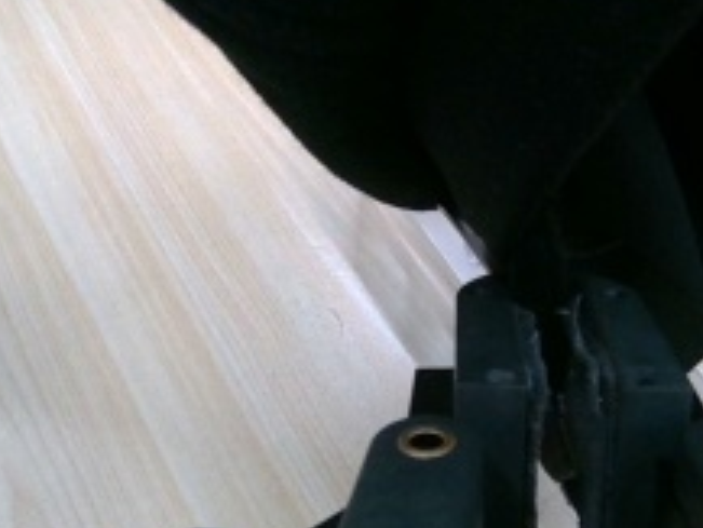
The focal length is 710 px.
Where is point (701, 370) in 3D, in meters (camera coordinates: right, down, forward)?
(0.133, 0.041, 0.249)

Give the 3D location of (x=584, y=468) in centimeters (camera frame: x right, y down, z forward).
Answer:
(2.8, 2.5, 8.1)

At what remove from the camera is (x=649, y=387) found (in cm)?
7.1

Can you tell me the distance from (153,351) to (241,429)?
42 mm

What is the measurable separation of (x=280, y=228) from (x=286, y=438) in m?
0.086

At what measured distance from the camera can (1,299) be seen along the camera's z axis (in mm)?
263

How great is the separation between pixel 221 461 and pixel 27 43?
0.693ft

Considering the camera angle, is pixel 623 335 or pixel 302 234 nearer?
pixel 623 335

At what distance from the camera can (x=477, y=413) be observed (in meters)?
0.075

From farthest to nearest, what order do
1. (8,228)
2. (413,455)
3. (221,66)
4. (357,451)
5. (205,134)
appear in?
(221,66), (205,134), (8,228), (357,451), (413,455)

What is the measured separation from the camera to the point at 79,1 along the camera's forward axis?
0.352 meters

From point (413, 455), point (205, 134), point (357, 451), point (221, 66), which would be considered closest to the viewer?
point (413, 455)

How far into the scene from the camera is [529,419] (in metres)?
0.076

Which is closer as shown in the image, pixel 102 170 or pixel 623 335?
pixel 623 335

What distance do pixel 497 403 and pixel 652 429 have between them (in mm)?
17

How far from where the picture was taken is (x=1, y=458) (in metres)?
0.232

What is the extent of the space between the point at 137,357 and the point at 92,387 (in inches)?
0.64

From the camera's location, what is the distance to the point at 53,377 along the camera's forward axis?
0.247 m

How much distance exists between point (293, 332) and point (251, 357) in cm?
1.7

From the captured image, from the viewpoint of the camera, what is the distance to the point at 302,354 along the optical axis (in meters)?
0.253

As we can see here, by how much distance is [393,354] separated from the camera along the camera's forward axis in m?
0.254

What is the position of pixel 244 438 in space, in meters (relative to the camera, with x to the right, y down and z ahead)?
(-0.033, 0.057, 0.236)

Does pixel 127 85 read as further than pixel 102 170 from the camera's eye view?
Yes
